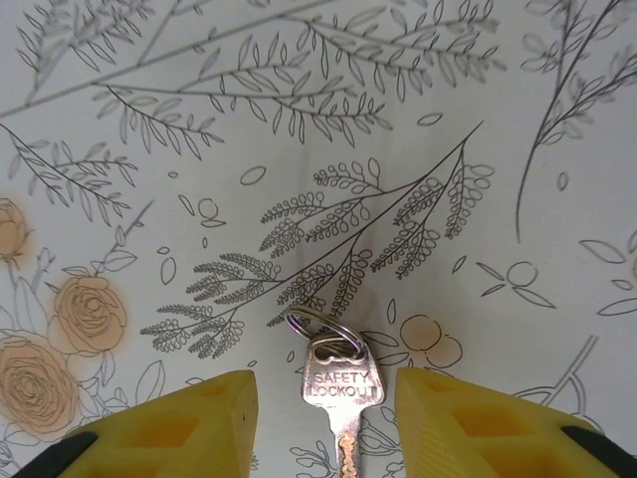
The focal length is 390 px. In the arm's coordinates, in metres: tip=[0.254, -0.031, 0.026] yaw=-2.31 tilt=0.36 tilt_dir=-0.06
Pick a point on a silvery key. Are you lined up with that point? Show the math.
Silvery key: at (343, 384)
Spot straight below the gripper: (337, 359)
Gap right in the image ≈ 0.002 m
Gap up in the image ≈ -0.008 m
Image right, in the arm's axes = (cos(yaw), sin(yaw)) = (cos(-2.31), sin(-2.31)) = (-0.674, -0.739)
Image up, in the arm's axes = (-sin(yaw), cos(yaw)) = (0.739, -0.674)
Move = gap right × image right + gap up × image up = 0.002 × (-0.674, -0.739) + (-0.008) × (0.739, -0.674) = (-0.007, 0.004) m
Target = tip + move = (0.254, -0.031) + (-0.007, 0.004) = (0.247, -0.027) m
Length of the move = √((-0.007)² + 0.004²) = 0.008 m
Lined up (within 0.02 m)? 0.008 < 0.02, so yes
